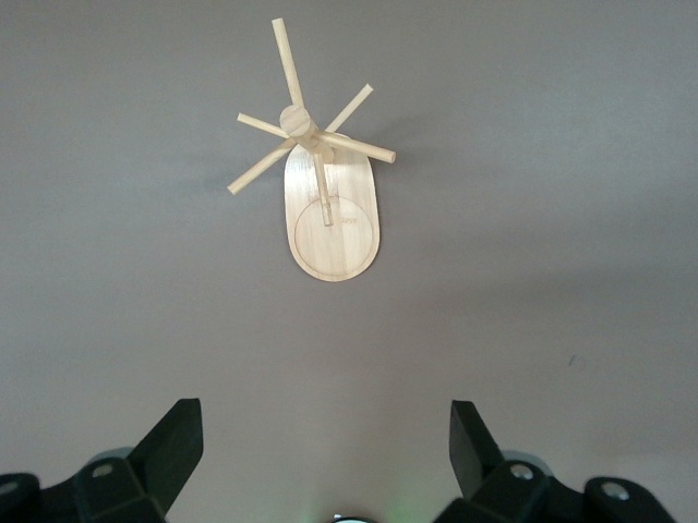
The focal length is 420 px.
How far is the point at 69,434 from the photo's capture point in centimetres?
71.4

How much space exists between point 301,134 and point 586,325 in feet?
1.795

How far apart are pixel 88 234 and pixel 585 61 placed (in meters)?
0.783

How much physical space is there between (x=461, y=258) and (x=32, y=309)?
0.691 meters

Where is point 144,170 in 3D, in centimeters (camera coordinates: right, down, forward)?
(-31.6, -14.5, 63.8)

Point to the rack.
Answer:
(327, 174)

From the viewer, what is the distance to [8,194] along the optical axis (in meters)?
0.648

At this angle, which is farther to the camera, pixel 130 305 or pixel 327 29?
pixel 130 305

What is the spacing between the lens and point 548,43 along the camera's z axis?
0.593 meters

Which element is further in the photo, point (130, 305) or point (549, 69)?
point (130, 305)

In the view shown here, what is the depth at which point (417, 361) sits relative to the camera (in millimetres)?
674

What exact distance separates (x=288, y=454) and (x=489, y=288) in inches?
16.90

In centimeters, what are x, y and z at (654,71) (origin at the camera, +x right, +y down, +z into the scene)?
(42.8, -27.6, 59.3)

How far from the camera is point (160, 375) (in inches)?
27.23

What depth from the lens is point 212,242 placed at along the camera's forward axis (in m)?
0.654

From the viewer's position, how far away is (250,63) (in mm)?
610

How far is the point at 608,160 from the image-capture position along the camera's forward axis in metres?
0.615
